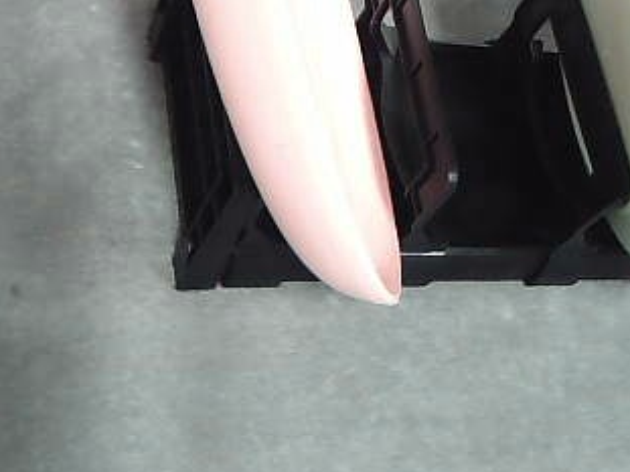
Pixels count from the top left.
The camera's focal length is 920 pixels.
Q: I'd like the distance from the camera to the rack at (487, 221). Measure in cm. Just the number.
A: 40.3
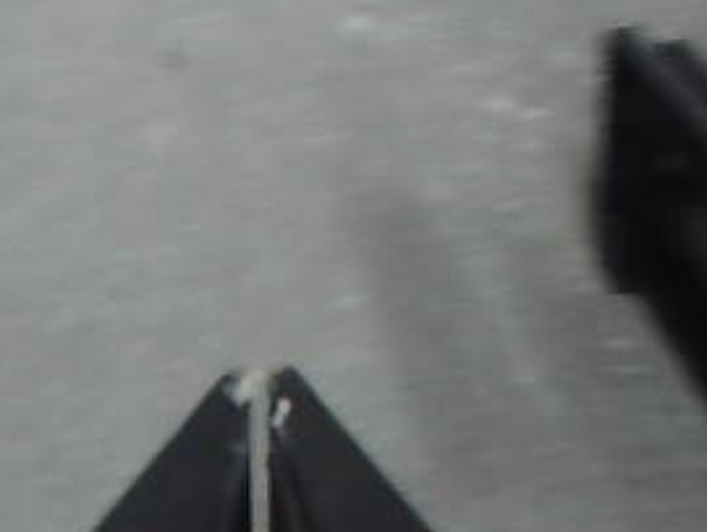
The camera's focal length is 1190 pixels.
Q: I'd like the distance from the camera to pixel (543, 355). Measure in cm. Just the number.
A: 32.6
